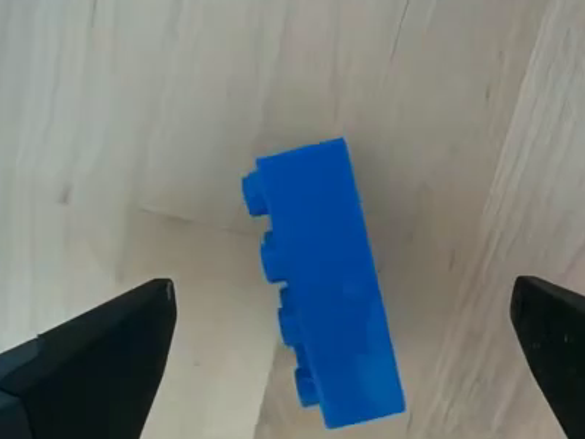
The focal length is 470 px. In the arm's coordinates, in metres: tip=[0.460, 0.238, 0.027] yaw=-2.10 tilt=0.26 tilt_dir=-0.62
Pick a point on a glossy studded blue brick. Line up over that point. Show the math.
Glossy studded blue brick: pixel (326, 286)
Spot straight below the gripper: (343, 307)
Offset right in the picture ≈ -0.005 m
Offset up in the picture ≈ 0.006 m
Picture right, in the arm's axes = (cos(yaw), sin(yaw)) = (cos(-2.10), sin(-2.10)) = (-0.505, -0.863)
Picture up, in the arm's axes = (-sin(yaw), cos(yaw)) = (0.863, -0.505)
Move = offset right × picture right + offset up × picture up = -0.005 × (-0.505, -0.863) + 0.006 × (0.863, -0.505) = (0.008, 0.001) m
New position = tip + move = (0.460, 0.238) + (0.008, 0.001) = (0.468, 0.239) m
Length of the move = √(0.008² + 0.001²) = 0.008 m
Lined up to begin with (within 0.02 m)? 0.008 < 0.02, so yes
